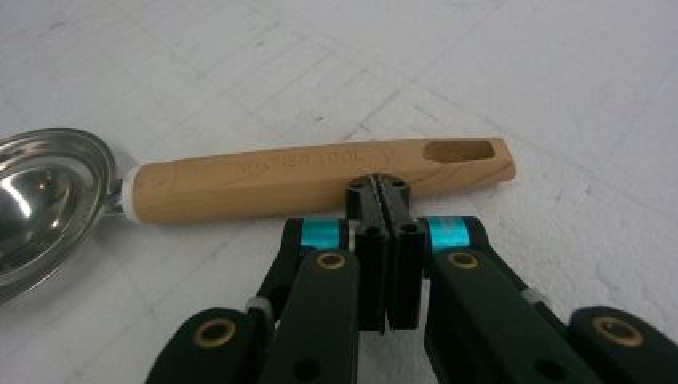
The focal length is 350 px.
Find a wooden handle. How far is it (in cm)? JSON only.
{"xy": [288, 180], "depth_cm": 10.6}
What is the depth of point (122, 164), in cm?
13.5
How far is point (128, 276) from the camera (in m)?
0.111
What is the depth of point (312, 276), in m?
0.063
